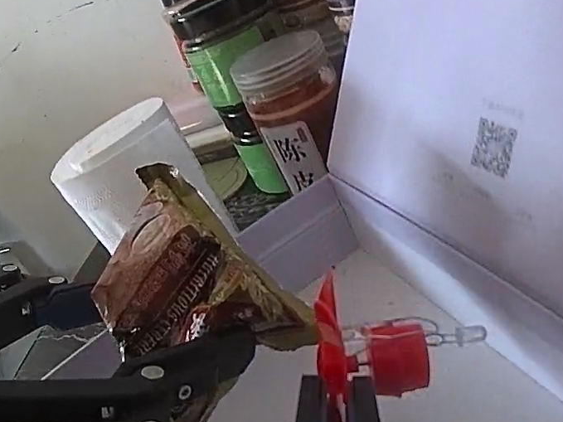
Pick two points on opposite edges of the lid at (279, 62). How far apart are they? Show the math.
Real size ≈ 5.7 cm
Endpoints: (235, 85), (323, 41)
Size in the image = sqrt((323 - 235)^2 + (85 - 41)^2) = 98 px
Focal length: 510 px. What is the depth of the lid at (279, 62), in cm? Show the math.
Distance from the camera = focal length * real size / size in the image = 510 * 5.7 / 98 = 29.7 cm
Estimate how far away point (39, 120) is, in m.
0.578
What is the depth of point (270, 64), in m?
0.278
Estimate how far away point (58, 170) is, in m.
0.259
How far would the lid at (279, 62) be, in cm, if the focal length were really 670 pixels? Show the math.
Distance from the camera = focal length * real size / size in the image = 670 * 5.7 / 98 = 39.0 cm
